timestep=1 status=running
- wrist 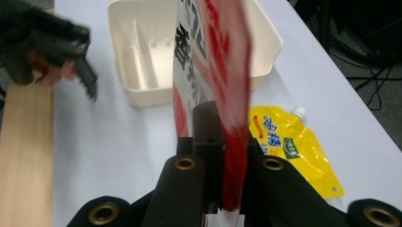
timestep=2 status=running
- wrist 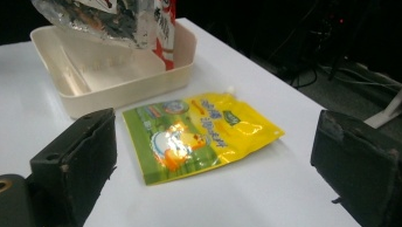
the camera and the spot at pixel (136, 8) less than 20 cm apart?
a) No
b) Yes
a)
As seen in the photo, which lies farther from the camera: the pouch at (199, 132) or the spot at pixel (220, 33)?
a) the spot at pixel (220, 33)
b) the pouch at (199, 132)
a)
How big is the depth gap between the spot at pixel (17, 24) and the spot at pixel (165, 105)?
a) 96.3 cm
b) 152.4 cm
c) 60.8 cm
c)
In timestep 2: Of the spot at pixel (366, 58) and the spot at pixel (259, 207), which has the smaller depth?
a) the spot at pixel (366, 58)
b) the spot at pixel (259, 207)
b)
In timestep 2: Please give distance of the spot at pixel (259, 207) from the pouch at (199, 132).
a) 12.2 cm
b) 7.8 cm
a)
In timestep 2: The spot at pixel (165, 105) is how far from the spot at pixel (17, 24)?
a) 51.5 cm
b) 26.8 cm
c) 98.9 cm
c)
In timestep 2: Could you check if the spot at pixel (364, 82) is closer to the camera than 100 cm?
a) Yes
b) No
b)
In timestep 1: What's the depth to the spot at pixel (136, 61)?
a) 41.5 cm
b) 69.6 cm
a)
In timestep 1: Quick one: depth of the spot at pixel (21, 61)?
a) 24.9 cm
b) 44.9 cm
a)
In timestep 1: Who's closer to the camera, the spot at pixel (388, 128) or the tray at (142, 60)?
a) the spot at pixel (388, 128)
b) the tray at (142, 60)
b)
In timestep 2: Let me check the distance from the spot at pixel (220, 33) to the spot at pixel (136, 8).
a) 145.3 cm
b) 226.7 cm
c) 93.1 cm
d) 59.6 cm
a)
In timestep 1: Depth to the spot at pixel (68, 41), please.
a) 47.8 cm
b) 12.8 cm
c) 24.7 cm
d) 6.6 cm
c)
